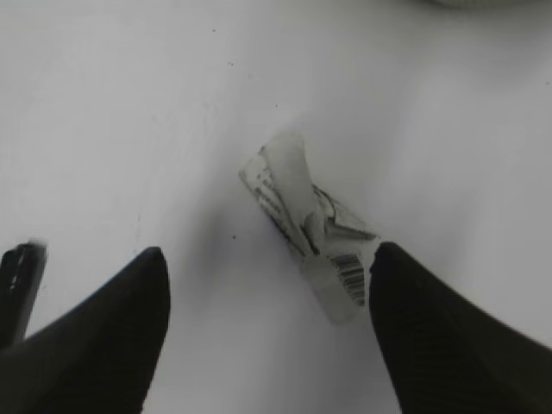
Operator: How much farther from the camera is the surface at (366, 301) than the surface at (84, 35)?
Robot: 3.7 cm
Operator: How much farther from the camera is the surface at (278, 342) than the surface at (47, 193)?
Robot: 2.7 cm
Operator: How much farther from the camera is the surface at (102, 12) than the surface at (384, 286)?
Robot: 5.2 cm
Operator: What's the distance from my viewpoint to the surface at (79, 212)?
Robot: 16.8 cm
